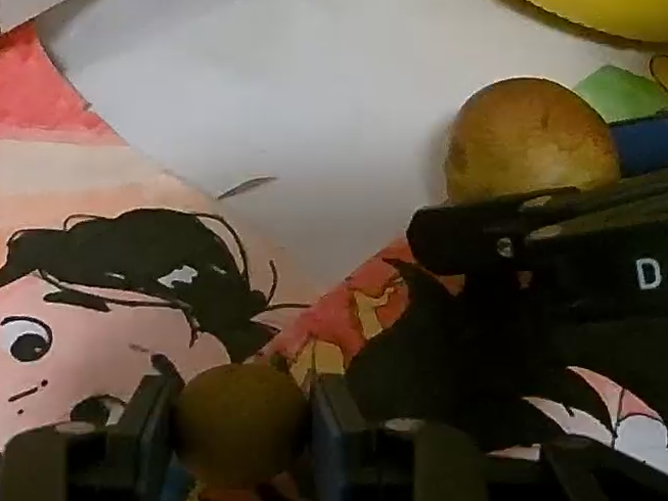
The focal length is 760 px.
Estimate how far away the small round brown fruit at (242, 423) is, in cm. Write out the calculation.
Real size ~ 2.6 cm
Edge pixels: (242, 363), (242, 490)
Size in pixels = 490 - 363 = 127 px
Depth = focal length * real size / size in pixels = 760 * 2.6 / 127 = 15.6 cm
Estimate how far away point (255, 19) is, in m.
0.32
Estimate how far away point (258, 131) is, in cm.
26.7
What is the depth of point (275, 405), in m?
0.15
